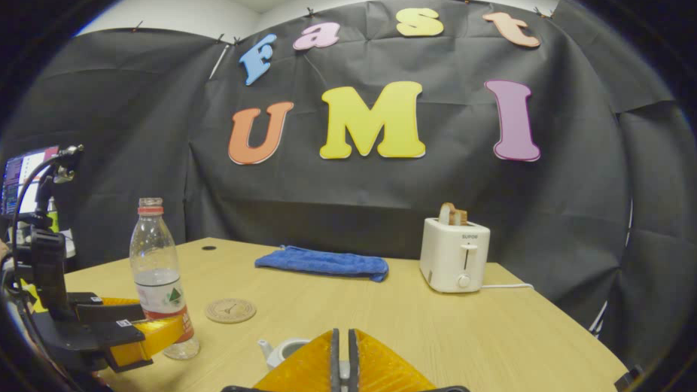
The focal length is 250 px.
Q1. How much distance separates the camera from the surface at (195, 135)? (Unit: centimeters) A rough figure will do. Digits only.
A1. 104

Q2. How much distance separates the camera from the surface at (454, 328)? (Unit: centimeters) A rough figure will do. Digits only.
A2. 31

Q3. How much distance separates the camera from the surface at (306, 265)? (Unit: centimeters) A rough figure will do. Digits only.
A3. 60

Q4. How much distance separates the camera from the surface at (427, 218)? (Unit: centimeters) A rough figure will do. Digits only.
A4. 66

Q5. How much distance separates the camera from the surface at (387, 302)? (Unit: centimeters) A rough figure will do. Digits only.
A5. 42

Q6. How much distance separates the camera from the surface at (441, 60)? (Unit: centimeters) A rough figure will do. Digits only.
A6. 69

